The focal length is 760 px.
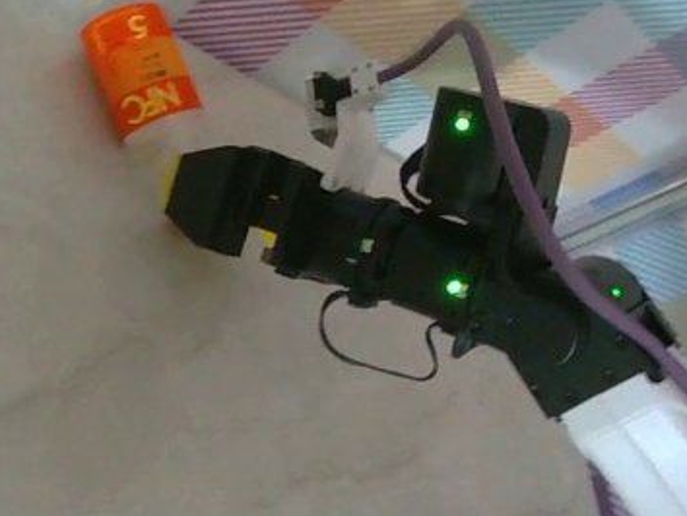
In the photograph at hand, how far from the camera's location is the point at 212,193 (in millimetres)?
422

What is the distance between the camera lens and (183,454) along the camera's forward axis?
0.449 metres

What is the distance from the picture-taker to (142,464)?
1.396 feet

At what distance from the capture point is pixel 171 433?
0.450 m

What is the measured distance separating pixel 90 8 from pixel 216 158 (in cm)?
20.5

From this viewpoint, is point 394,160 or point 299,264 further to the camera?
point 394,160

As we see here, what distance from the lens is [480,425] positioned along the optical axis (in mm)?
716

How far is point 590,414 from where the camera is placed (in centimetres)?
36.8

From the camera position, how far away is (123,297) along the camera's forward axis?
1.517 ft

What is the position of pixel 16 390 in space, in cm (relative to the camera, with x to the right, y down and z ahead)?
(-17.0, 6.9, 38.7)

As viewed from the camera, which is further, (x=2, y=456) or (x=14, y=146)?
(x=14, y=146)

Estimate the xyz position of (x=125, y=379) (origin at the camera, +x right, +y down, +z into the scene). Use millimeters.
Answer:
(-128, 71, 441)

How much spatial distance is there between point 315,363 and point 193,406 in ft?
0.413

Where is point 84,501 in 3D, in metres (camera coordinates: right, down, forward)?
(-0.136, 0.128, 0.391)

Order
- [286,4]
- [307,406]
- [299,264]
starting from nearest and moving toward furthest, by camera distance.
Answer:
[299,264] < [307,406] < [286,4]

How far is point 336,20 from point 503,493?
443 mm

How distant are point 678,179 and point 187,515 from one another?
0.718 metres

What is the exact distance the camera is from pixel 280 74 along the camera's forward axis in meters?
0.675

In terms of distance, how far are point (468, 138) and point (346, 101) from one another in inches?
3.68

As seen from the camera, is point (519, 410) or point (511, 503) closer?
point (511, 503)

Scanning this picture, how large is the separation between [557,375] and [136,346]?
0.800 ft

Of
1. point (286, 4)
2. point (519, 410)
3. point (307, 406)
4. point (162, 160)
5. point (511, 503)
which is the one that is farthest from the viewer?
point (519, 410)

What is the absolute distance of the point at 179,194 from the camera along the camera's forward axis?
0.437 metres
